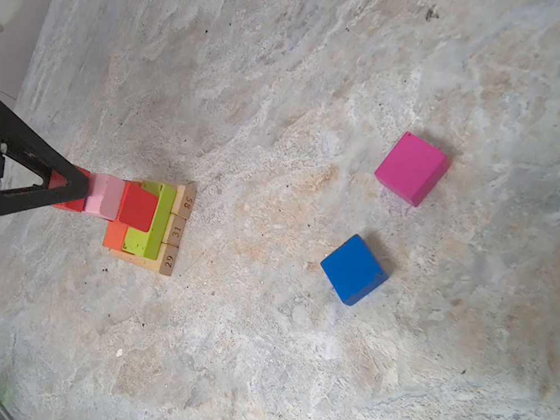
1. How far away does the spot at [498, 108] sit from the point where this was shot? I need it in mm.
About 231mm
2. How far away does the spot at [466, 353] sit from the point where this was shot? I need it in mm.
About 195mm
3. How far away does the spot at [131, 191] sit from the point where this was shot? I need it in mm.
About 295mm
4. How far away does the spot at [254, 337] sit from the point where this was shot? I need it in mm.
About 261mm
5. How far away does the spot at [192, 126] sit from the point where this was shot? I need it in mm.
About 365mm
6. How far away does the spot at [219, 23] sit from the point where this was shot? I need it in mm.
About 389mm
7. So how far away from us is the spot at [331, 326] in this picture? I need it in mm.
About 236mm
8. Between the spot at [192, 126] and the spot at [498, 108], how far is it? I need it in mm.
About 247mm
